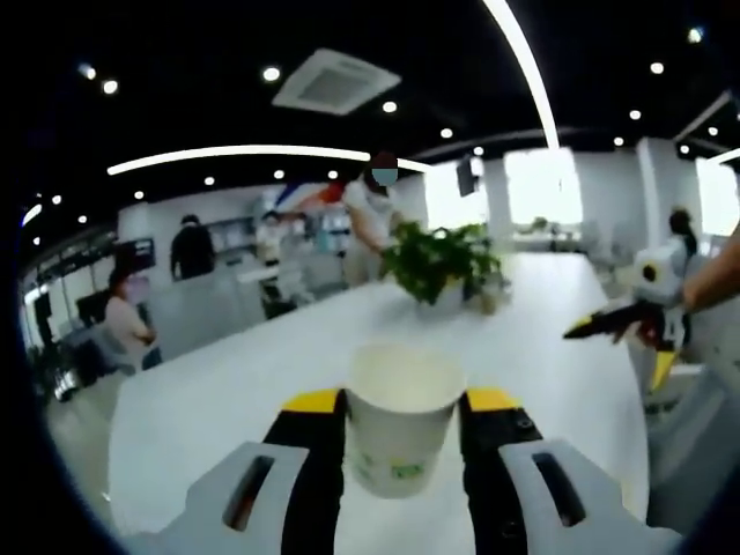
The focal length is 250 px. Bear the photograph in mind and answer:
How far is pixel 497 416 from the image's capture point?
0.074 m

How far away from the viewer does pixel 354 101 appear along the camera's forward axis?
2050 mm

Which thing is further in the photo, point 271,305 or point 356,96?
point 271,305

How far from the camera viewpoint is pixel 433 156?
5.513 m

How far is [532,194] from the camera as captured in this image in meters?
4.397

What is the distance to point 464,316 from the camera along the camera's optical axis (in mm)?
754

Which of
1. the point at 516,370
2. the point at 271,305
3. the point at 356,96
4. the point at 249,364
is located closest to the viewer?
the point at 516,370

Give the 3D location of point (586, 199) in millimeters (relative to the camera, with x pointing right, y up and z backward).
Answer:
(3887, 1720, -3653)

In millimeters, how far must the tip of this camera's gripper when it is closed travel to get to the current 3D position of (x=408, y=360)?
18

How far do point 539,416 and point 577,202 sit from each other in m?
5.284

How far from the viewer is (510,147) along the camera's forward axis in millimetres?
4382

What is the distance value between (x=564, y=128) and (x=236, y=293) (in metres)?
5.045

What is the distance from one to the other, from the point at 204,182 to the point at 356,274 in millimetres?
4393

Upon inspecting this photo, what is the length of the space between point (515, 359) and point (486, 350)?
0.077 m

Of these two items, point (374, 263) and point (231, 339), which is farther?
point (374, 263)

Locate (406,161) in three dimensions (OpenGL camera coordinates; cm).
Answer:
(26.8, 289.0, -528.8)

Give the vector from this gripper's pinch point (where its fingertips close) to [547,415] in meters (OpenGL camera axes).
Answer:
(0.245, -0.158, -0.171)

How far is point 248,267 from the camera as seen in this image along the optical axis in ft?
14.148

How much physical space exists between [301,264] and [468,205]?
4168 mm

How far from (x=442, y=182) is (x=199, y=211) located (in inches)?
215.94

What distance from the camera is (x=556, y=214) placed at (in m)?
4.167

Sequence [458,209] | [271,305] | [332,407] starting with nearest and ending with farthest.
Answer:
[332,407], [271,305], [458,209]

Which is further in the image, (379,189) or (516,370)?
(379,189)

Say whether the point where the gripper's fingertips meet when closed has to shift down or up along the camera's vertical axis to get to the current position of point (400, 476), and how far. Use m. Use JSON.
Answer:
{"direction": "down", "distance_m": 0.046}

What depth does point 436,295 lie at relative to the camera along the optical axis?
0.743m

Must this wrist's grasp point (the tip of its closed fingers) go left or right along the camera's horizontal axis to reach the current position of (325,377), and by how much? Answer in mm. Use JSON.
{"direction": "left", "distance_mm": 154}

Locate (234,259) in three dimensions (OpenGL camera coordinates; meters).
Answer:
(-3.164, 0.487, -4.085)
